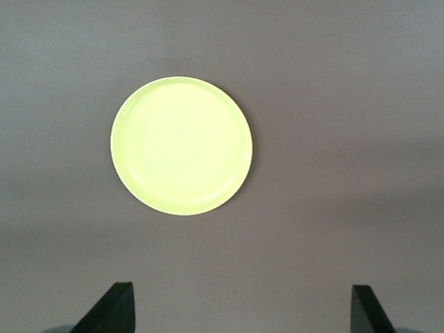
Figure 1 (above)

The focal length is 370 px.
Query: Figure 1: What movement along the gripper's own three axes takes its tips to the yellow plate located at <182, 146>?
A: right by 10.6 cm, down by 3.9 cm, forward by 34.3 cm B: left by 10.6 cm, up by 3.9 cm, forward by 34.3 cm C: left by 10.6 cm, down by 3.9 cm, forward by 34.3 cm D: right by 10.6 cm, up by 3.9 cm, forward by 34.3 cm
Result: B: left by 10.6 cm, up by 3.9 cm, forward by 34.3 cm
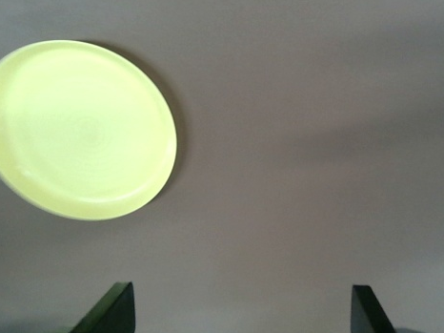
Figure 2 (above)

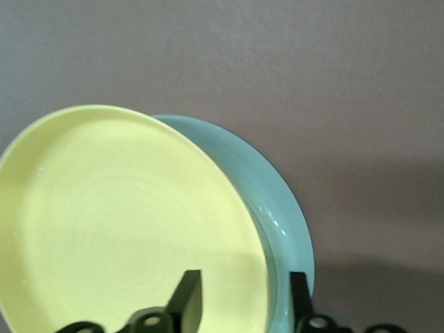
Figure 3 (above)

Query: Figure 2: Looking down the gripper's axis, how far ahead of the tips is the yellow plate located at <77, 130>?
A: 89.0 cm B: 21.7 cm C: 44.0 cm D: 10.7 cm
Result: B: 21.7 cm
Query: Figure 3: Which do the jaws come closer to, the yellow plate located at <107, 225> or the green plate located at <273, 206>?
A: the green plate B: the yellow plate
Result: A: the green plate
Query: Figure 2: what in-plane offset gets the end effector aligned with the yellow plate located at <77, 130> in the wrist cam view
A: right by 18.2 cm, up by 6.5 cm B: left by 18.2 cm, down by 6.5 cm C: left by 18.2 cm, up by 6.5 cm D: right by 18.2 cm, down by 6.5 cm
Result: C: left by 18.2 cm, up by 6.5 cm
